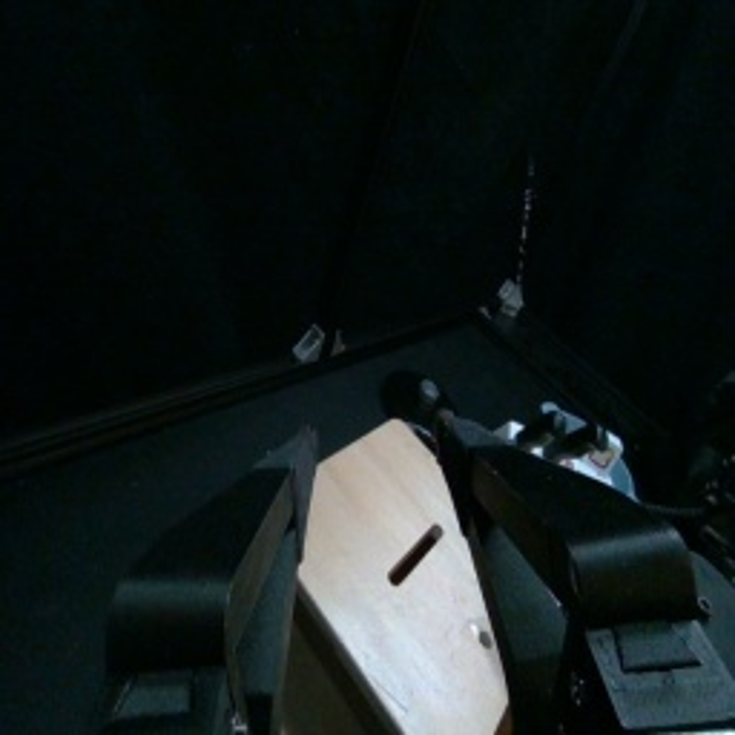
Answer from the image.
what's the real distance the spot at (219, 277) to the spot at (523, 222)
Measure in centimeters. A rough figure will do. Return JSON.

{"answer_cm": 64}

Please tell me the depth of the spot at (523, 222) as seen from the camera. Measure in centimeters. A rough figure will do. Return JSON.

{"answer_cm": 86}

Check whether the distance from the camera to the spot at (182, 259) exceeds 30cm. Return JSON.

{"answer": true}

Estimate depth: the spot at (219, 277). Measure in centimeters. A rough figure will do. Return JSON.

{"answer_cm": 43}

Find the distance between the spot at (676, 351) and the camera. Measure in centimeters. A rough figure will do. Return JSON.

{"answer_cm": 80}

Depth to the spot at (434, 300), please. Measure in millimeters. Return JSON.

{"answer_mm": 751}

